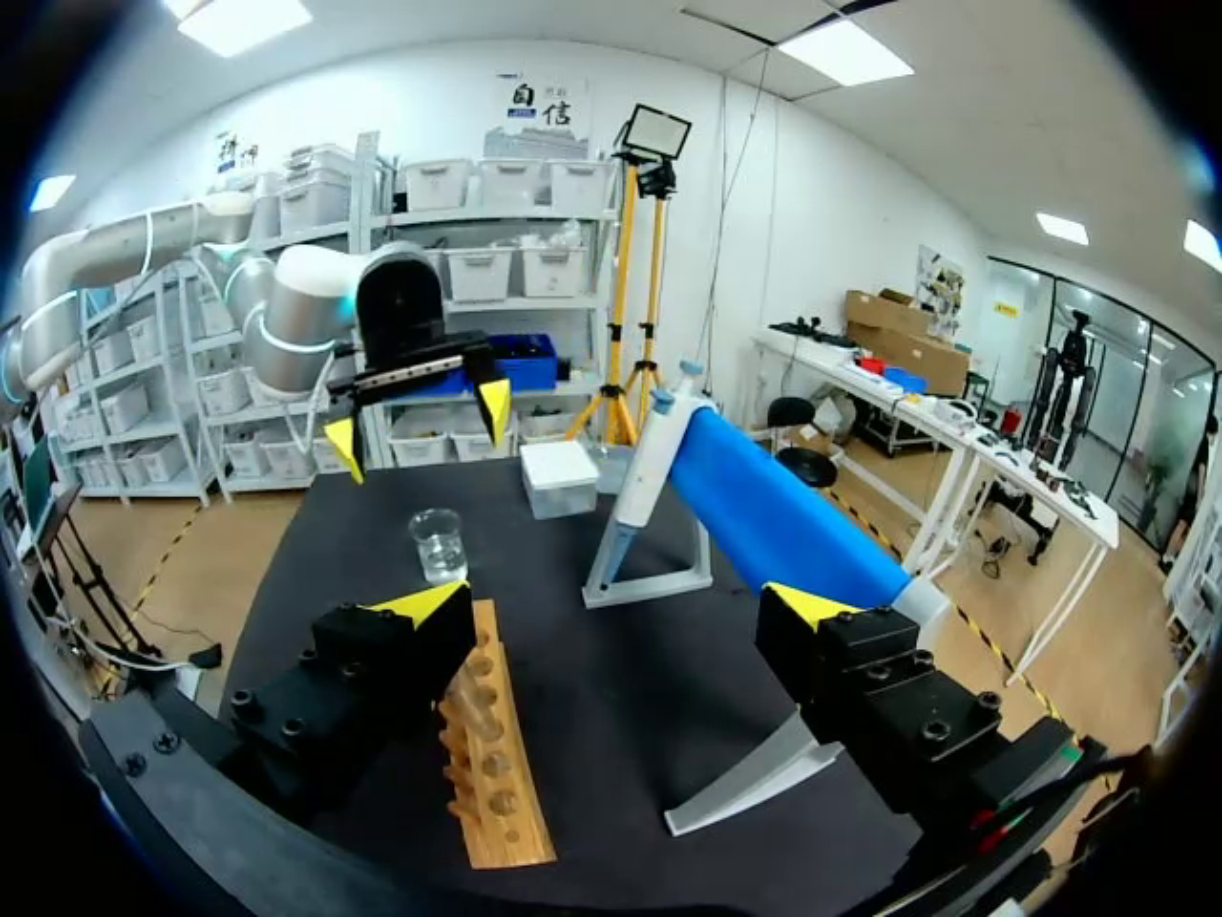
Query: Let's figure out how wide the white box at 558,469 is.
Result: 11.0 centimetres.
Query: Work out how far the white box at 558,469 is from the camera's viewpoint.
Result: 62.0 centimetres.
